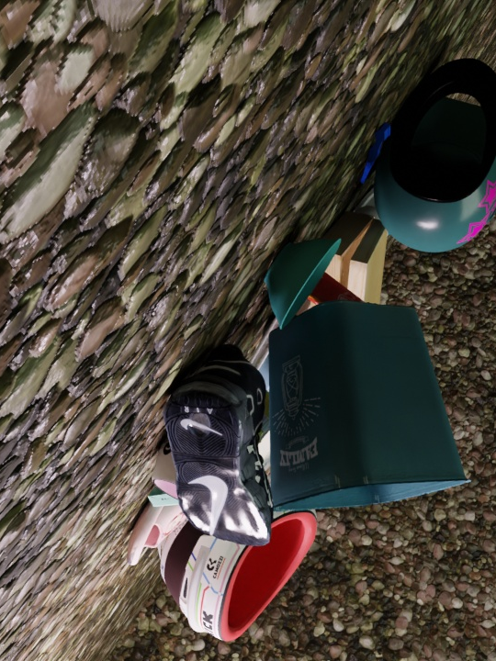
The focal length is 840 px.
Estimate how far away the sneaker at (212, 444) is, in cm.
93.7
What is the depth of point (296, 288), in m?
0.925
